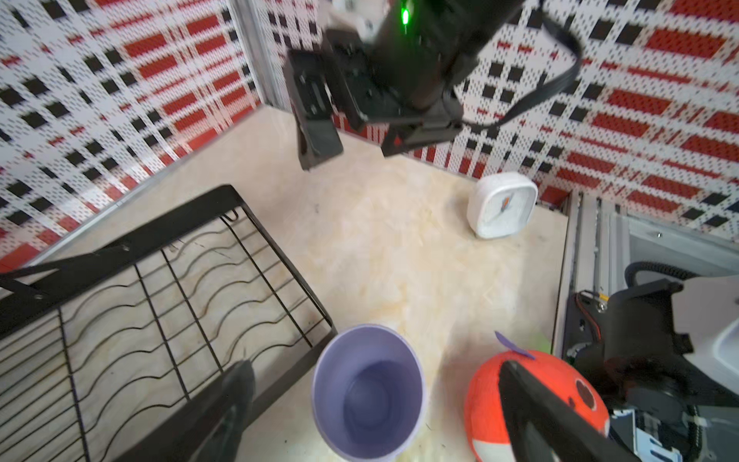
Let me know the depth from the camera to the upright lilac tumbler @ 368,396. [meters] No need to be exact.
Roughly 0.30 m.
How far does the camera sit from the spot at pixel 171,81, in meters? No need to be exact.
It's 0.51 m away.
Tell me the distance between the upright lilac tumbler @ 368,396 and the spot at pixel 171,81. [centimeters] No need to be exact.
~64 cm
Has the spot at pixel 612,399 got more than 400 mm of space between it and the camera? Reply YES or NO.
NO
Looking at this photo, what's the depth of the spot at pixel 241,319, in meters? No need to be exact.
Looks like 0.34 m.
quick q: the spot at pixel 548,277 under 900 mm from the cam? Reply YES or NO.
YES
